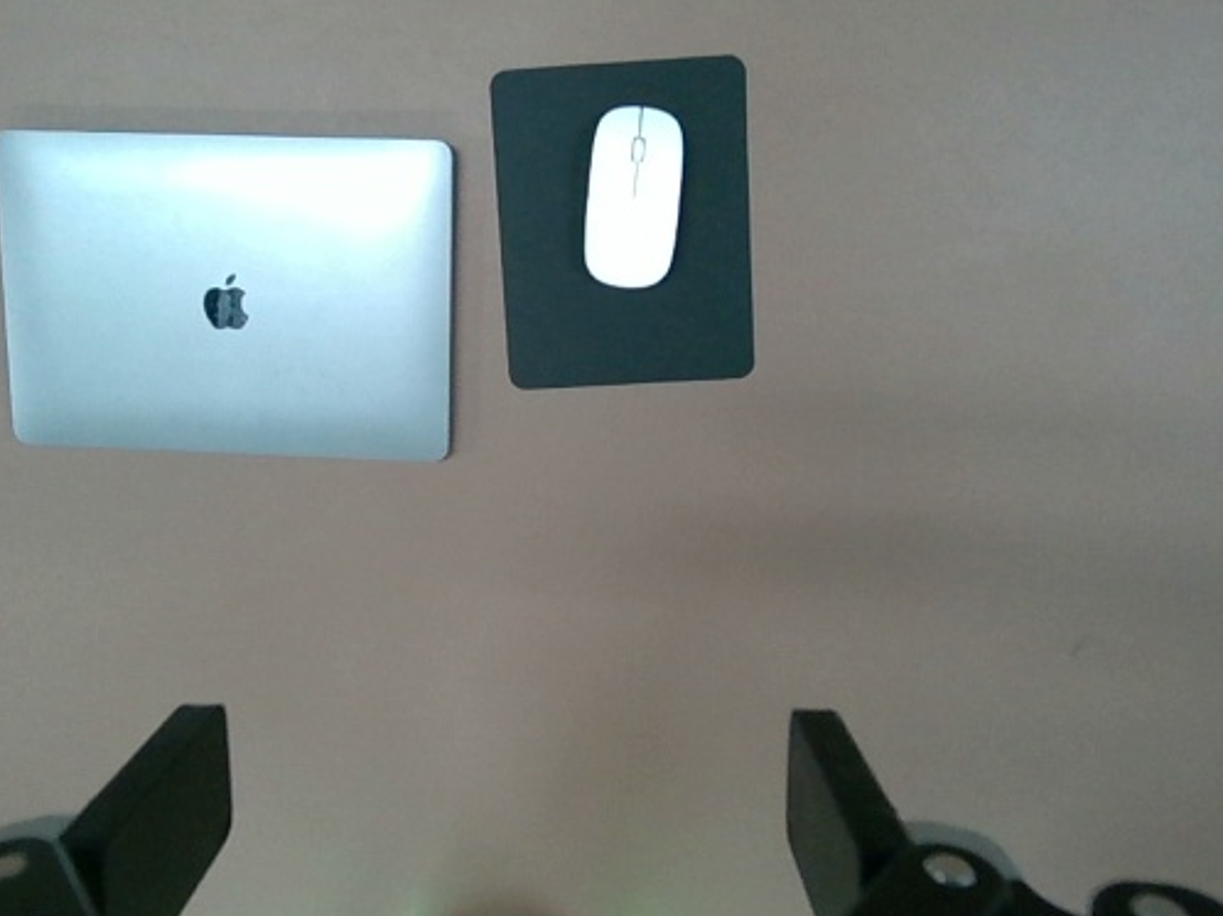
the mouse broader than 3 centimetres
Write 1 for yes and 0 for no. 1
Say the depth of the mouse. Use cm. 59.5 centimetres
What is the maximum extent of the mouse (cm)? 11.4 centimetres
